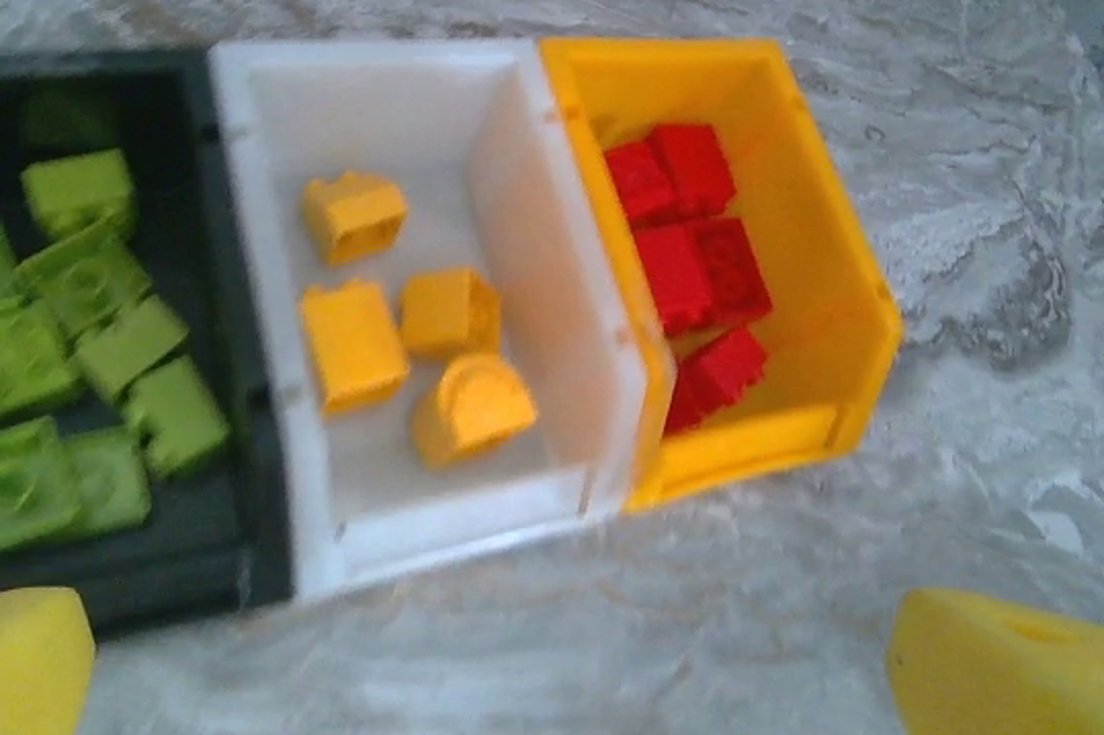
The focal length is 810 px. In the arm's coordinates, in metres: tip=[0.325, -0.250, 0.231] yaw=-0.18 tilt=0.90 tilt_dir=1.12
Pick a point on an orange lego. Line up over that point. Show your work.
Orange lego: pixel (355, 213)
Spot straight below the gripper: (298, 666)
Gap right in the picture ≈ 0.005 m
Gap up in the picture ≈ 0.163 m
Picture right, in the arm's axes = (cos(yaw), sin(yaw)) = (cos(-0.18), sin(-0.18)) = (0.984, -0.179)
Picture up, in the arm's axes = (-sin(yaw), cos(yaw)) = (0.179, 0.984)
Move = gap right * picture right + gap up * picture up = 0.005 * (0.984, -0.179) + 0.163 * (0.179, 0.984) = (0.034, 0.159) m
Goal = tip + move = (0.325, -0.250) + (0.034, 0.159) = (0.359, -0.091) m
Distance to move = sqrt(0.034^2 + 0.159^2) = 0.163 m
Lined up before the move (within 0.02 m)? 0.163 >= 0.02, so no
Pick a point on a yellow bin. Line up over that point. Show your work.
Yellow bin: pixel (832, 330)
Spot straight below the gripper: (298, 666)
Gap right in the picture ≈ 0.205 m
Gap up in the picture ≈ 0.131 m
Picture right, in the arm's axes = (cos(yaw), sin(yaw)) = (cos(-0.18), sin(-0.18)) = (0.984, -0.179)
Picture up, in the arm's axes = (-sin(yaw), cos(yaw)) = (0.179, 0.984)
Move = gap right * picture right + gap up * picture up = 0.205 * (0.984, -0.179) + 0.131 * (0.179, 0.984) = (0.225, 0.092) m
Goal = tip + move = (0.325, -0.250) + (0.225, 0.092) = (0.550, -0.158) m
Distance to move = sqrt(0.225^2 + 0.092^2) = 0.243 m
Lined up before the move (within 0.02 m)? 0.243 >= 0.02, so no
